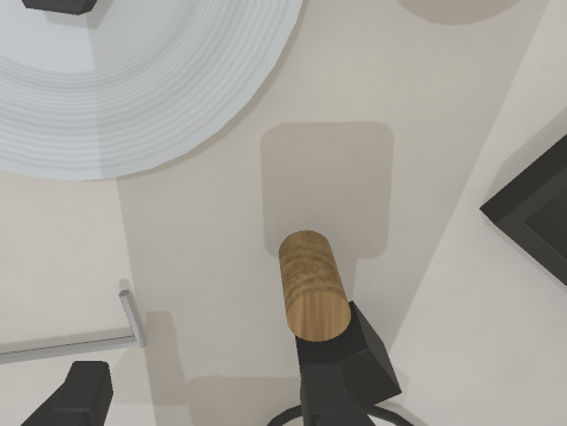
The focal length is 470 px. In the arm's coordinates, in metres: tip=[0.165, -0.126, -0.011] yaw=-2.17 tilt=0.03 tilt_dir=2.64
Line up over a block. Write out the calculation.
Block: at (356, 360)
Where the gripper would land: (216, 250)
Error right in the image ≈ 0.054 m
Error up in the image ≈ -0.030 m
Image right, in the arm's axes = (cos(yaw), sin(yaw)) = (cos(-2.17), sin(-2.17)) = (-0.564, -0.826)
Image up, in the arm's axes = (-sin(yaw), cos(yaw)) = (0.826, -0.564)
Move = error right * image right + error up * image up = 0.054 * (-0.564, -0.826) + (-0.030) * (0.826, -0.564) = (-0.055, -0.028) m
Target = tip + move = (0.165, -0.126) + (-0.055, -0.028) = (0.110, -0.154) m
Distance to move = sqrt((-0.055)^2 + (-0.028)^2) = 0.062 m
Already lined up (within 0.02 m)? 0.062 >= 0.02, so no
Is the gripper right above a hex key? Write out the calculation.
Hex key: at (83, 346)
Where the gripper would land: (216, 250)
Error right in the image ≈ -0.062 m
Error up in the image ≈ -0.050 m
Image right, in the arm's axes = (cos(yaw), sin(yaw)) = (cos(-2.17), sin(-2.17)) = (-0.564, -0.826)
Image up, in the arm's axes = (-sin(yaw), cos(yaw)) = (0.826, -0.564)
Move = error right * image right + error up * image up = -0.062 * (-0.564, -0.826) + (-0.050) * (0.826, -0.564) = (-0.006, 0.079) m
Target = tip + move = (0.165, -0.126) + (-0.006, 0.079) = (0.159, -0.047) m
Distance to move = sqrt((-0.006)^2 + 0.079^2) = 0.079 m
Lined up (within 0.02 m)? 0.079 >= 0.02, so no
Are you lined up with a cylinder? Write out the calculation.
Cylinder: at (312, 288)
Where the gripper would land: (216, 250)
Error right in the image ≈ 0.033 m
Error up in the image ≈ 0.010 m (measured in the arm's xy plane; from this camera angle, the point appears below the landing spot)
Image right, in the arm's axes = (cos(yaw), sin(yaw)) = (cos(-2.17), sin(-2.17)) = (-0.564, -0.826)
Image up, in the arm's axes = (-sin(yaw), cos(yaw)) = (0.826, -0.564)
Move = error right * image right + error up * image up = 0.033 * (-0.564, -0.826) + 0.010 * (0.826, -0.564) = (-0.010, -0.033) m
Target = tip + move = (0.165, -0.126) + (-0.010, -0.033) = (0.155, -0.159) m
Distance to move = sqrt((-0.010)^2 + (-0.033)^2) = 0.034 m
Lined up (within 0.02 m)? 0.034 >= 0.02, so no
